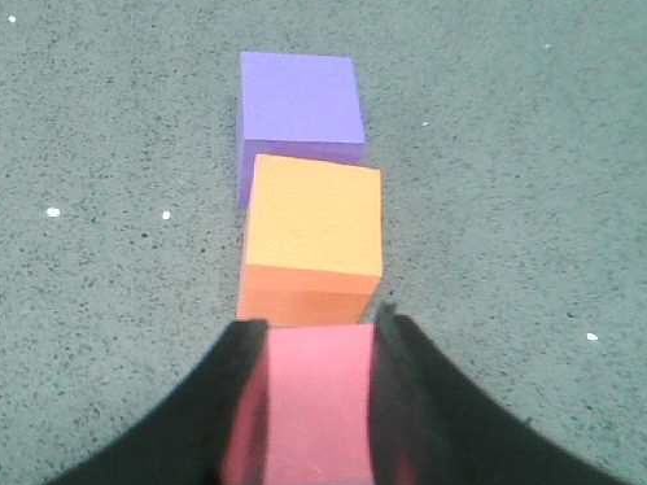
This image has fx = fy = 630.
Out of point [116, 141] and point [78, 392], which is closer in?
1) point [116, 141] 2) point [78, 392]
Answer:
2)
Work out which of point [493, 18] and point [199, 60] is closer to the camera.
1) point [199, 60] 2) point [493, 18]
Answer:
1)
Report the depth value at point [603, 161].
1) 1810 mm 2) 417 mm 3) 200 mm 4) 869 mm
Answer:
2)
